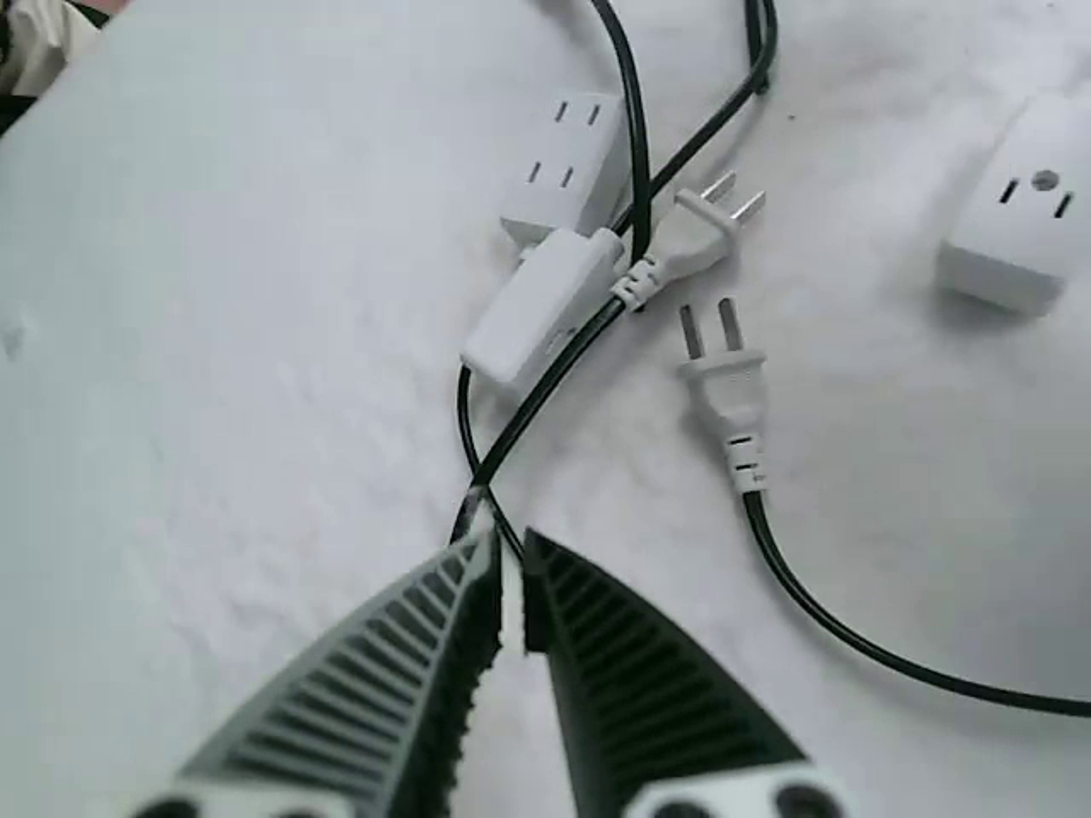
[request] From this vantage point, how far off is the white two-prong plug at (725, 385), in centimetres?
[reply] about 19.8cm
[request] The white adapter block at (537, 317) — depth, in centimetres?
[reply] about 19.3cm
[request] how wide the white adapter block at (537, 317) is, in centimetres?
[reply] about 2.1cm
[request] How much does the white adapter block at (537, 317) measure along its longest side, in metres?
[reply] about 0.051m
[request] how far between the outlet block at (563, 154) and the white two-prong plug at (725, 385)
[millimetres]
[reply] about 79mm
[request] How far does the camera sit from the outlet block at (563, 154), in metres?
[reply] about 0.218m
